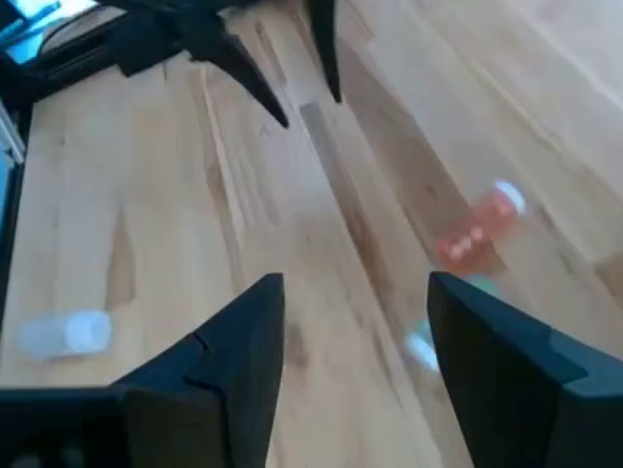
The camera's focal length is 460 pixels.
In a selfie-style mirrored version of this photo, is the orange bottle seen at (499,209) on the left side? Yes.
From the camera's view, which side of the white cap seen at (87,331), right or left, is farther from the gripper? Left.
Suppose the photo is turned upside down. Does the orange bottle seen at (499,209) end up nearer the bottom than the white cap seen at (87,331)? Yes.
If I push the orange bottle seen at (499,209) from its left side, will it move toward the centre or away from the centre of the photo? Away from the centre.
